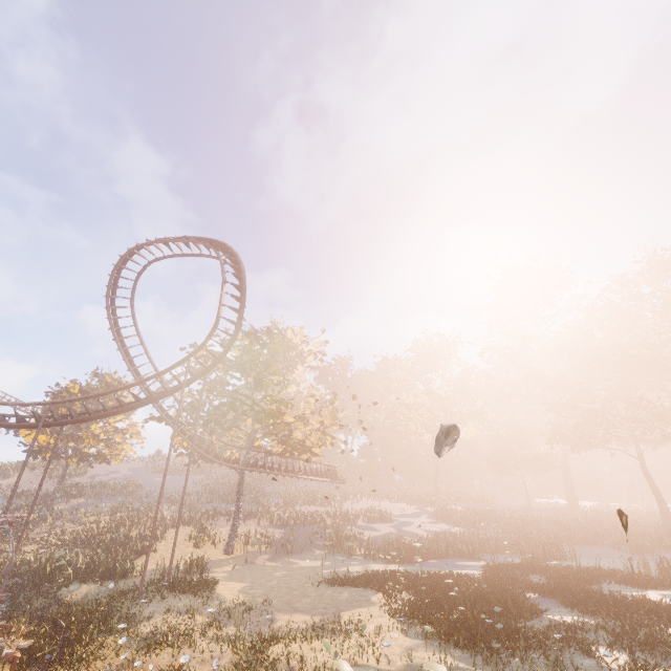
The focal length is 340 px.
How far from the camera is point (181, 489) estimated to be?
5109cm

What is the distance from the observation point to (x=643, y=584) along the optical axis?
16047mm

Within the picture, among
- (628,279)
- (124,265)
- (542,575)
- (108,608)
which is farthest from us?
(628,279)

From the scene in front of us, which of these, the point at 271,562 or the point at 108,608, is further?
the point at 271,562

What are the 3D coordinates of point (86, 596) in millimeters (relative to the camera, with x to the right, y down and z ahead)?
(-12977, 13578, 17484)

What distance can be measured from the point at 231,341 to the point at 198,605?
13335 millimetres

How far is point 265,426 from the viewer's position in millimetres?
28922

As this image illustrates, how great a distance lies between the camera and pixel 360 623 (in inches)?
447

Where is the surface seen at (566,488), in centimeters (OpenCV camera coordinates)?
(3508, 2315, 5091)

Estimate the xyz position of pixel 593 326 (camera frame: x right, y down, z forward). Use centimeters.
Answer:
(3866, -133, 5019)

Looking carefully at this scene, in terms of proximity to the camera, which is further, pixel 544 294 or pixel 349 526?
pixel 544 294

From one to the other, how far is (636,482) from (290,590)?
275 feet

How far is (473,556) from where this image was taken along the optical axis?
26.5m

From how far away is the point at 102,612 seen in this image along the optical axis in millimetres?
12984

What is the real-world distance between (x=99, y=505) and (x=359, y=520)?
104 ft

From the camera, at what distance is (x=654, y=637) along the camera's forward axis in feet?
29.3

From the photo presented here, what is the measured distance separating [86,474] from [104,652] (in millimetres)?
58089

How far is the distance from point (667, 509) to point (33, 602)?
55.2m

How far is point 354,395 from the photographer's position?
69.3 feet

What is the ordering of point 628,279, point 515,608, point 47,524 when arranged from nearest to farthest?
point 515,608 → point 47,524 → point 628,279

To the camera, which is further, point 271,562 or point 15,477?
point 15,477

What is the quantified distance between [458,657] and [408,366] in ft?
163

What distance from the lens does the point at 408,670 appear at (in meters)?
8.04
